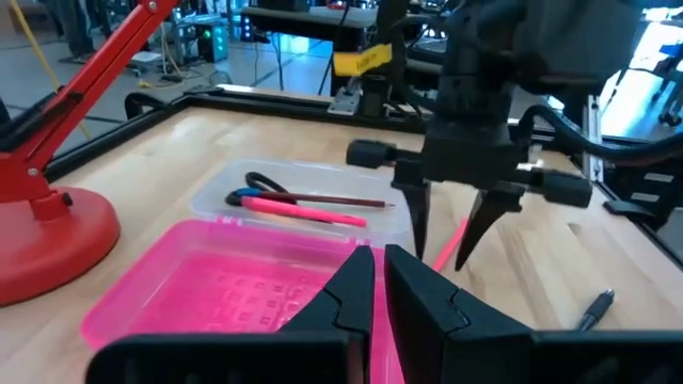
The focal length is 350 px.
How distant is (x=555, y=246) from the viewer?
38.3 centimetres

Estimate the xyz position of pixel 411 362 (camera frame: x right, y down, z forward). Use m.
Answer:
(0.016, 0.039, 0.080)

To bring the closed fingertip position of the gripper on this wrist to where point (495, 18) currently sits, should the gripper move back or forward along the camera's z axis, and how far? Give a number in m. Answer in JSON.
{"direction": "forward", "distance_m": 0.076}

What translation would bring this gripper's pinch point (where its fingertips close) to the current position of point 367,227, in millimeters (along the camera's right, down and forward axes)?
(16, 16, 274)

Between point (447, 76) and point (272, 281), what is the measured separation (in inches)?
8.65

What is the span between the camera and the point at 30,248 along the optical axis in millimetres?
284

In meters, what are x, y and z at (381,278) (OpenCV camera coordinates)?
(0.034, 0.076, 0.316)

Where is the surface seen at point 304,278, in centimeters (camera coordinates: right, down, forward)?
(-3.6, 7.5, 31.2)

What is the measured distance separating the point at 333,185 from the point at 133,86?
370.1 centimetres

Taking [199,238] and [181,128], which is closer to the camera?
[199,238]

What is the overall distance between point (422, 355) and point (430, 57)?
37.70 inches

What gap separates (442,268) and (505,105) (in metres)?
0.172

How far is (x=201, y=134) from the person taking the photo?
575mm

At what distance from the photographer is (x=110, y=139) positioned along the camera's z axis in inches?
19.95

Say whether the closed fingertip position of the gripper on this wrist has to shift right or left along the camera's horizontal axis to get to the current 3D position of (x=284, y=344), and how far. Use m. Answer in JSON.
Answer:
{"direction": "left", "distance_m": 0.016}

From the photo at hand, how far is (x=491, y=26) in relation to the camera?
18.9 centimetres

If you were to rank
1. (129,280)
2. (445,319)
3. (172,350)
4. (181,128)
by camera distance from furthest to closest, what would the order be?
(181,128)
(129,280)
(445,319)
(172,350)

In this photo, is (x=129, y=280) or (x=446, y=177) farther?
(x=129, y=280)

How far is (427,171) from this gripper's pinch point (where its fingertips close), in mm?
128

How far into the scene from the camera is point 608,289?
32.7 cm

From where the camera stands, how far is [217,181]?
17.52 inches

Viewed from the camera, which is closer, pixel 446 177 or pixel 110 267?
pixel 446 177

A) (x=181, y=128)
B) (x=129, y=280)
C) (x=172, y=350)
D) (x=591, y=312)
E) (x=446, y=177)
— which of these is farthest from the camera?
(x=181, y=128)

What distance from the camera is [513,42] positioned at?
0.182 metres

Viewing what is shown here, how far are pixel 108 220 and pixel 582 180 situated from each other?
410mm

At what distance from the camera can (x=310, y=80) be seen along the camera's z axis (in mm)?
3585

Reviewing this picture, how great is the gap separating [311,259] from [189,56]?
493.4 centimetres
